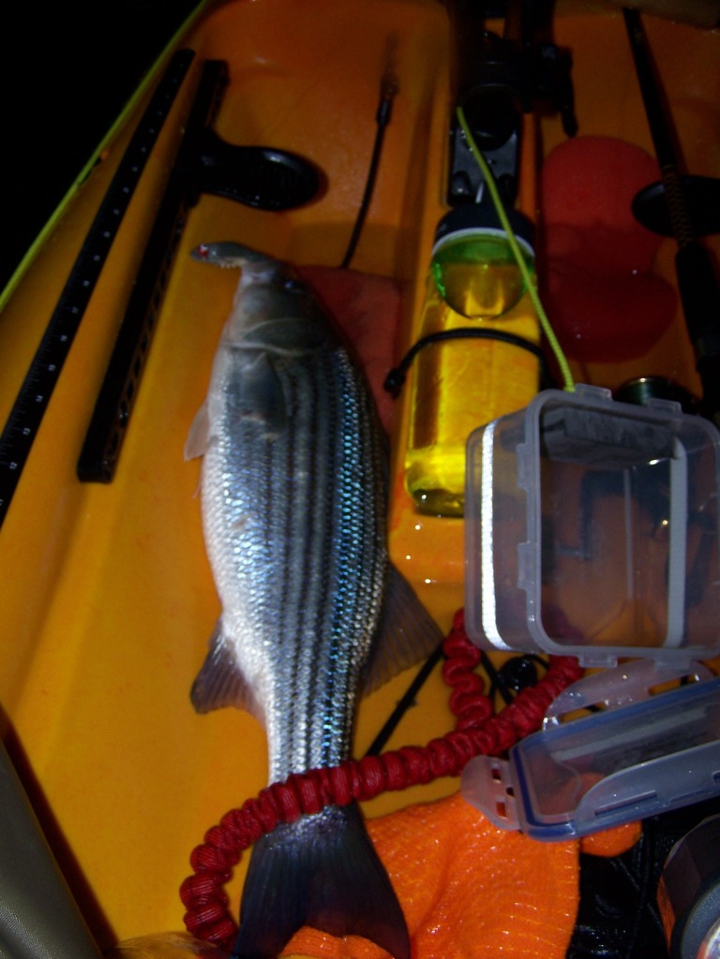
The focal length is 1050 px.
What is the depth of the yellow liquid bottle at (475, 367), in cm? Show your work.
Opposite edges: (489, 203), (438, 517)
Real span ≈ 22.3 cm
Span in the image = sqrt((489 - 438)^2 + (517 - 203)^2) = 318 px
Distance = focal length * real span / span in the image = 1050 * 22.3 / 318 = 73.6 cm
